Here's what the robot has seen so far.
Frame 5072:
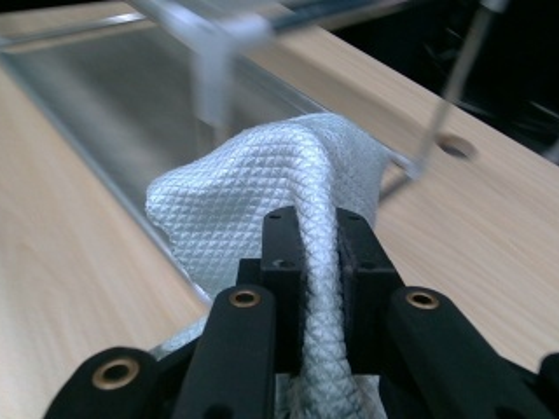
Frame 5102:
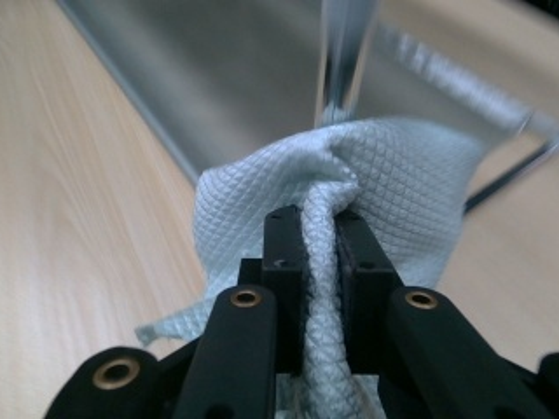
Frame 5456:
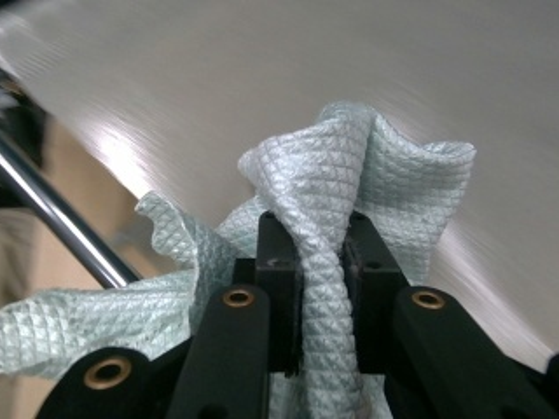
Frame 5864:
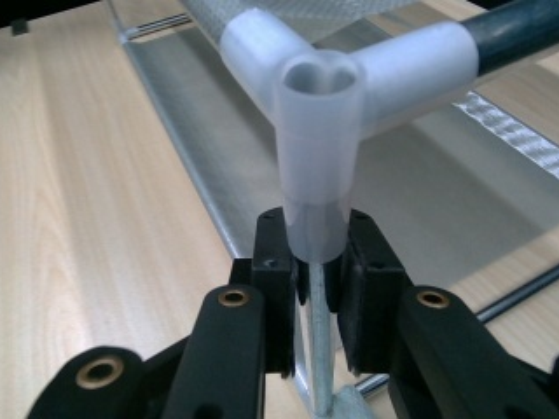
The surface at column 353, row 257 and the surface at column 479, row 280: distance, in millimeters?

roughly 199 mm

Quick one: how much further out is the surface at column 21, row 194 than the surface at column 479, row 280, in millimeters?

roughly 79 mm

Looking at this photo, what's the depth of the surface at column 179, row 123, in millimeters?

roughly 363 mm

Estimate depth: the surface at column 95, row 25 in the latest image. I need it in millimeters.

roughly 508 mm

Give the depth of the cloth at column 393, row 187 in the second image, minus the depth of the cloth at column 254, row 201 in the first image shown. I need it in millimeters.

-22 mm

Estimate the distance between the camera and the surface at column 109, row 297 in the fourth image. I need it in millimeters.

roughly 253 mm

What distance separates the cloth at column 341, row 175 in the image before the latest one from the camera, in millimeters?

roughly 92 mm

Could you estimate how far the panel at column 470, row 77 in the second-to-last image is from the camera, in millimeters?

roughly 436 mm

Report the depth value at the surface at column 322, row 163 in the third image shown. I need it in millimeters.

roughly 91 mm

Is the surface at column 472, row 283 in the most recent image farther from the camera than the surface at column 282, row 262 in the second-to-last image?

yes

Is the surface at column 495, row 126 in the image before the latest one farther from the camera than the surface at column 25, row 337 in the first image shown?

yes

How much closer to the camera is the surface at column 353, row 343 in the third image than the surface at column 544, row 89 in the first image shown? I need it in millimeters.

1456 mm

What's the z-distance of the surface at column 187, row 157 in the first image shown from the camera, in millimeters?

roughly 381 mm

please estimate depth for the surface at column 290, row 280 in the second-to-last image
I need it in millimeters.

roughly 75 mm

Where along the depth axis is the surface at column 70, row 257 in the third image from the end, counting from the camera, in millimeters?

roughly 231 mm

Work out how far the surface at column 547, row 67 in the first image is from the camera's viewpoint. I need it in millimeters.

roughly 1411 mm

